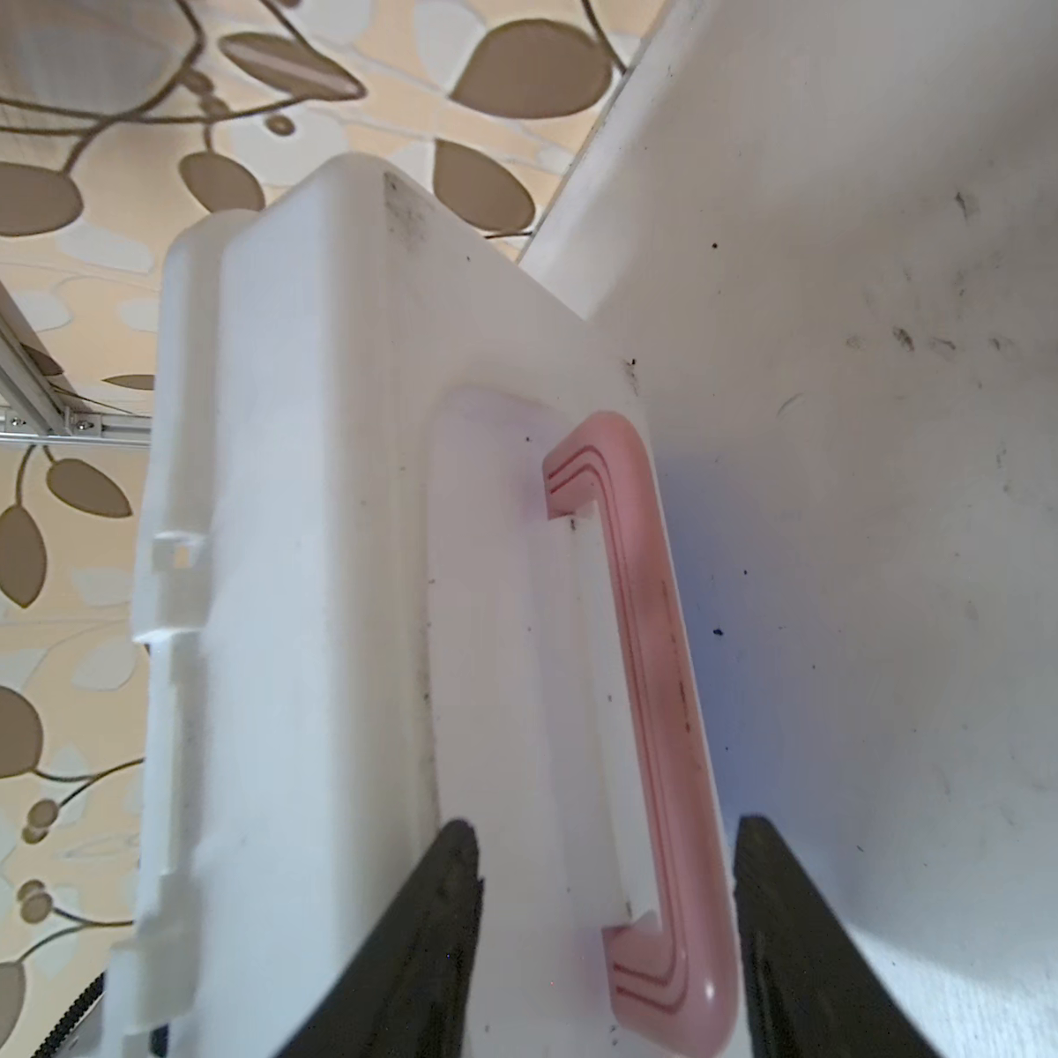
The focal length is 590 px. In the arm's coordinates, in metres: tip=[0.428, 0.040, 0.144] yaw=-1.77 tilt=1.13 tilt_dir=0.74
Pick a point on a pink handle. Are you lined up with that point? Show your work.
Pink handle: pixel (674, 967)
Where the gripper would land if it went straight down: (1016, 736)
Offset right in the picture: about -0.014 m
Offset up in the picture: about -0.030 m
Picture right, in the arm's axes = (cos(yaw), sin(yaw)) = (cos(-1.77), sin(-1.77)) = (-0.198, -0.980)
Picture up, in the arm's axes = (-sin(yaw), cos(yaw)) = (0.980, -0.198)
Move = offset right * picture right + offset up * picture up = -0.014 * (-0.198, -0.980) + (-0.030) * (0.980, -0.198) = (-0.027, 0.020) m
Goal = tip + move = (0.428, 0.040) + (-0.027, 0.020) = (0.401, 0.060) m
Length of the move = sqrt((-0.027)^2 + 0.020^2) = 0.034 m
Lined up (within 0.02 m)? 0.034 >= 0.02, so no
